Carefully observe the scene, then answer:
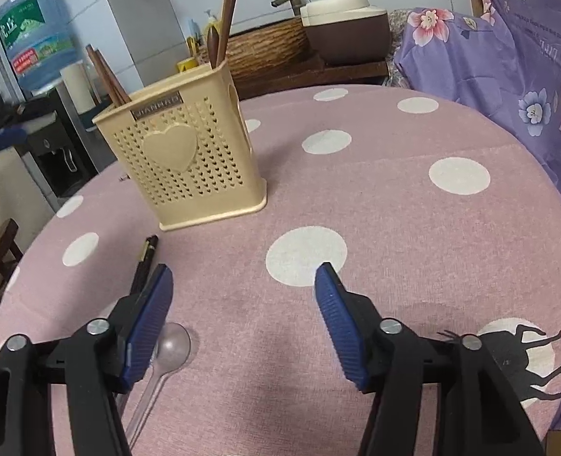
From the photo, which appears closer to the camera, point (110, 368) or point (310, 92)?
point (110, 368)

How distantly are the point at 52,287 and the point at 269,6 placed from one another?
3.926 ft

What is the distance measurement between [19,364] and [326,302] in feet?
0.34

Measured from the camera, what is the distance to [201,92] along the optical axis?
8.92 inches

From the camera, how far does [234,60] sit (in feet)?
2.47

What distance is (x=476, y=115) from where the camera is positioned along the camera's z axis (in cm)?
34.7

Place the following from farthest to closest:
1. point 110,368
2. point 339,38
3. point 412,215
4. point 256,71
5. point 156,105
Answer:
point 256,71 > point 339,38 > point 412,215 > point 156,105 > point 110,368

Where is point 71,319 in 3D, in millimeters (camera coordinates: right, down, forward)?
(-220, 108, 253)

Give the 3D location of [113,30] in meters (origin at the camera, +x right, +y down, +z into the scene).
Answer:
(-0.560, -0.671, 0.725)

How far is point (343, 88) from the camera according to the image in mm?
547

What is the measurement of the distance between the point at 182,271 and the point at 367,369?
0.774ft

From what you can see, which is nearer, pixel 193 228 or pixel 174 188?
pixel 174 188

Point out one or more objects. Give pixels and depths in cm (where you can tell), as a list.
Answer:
- clear spoon (171, 349)
- pink dotted table (436, 219): 24.0 cm
- cream perforated utensil holder (190, 162): 27.4 cm
- black chopstick (145, 263): 28.9 cm
- purple flowered cloth (556, 75)

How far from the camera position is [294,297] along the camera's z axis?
0.23m

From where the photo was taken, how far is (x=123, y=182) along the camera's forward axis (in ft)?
1.59

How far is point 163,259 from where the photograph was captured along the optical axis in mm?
295

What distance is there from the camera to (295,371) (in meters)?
0.18

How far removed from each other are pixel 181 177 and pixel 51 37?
92.9cm
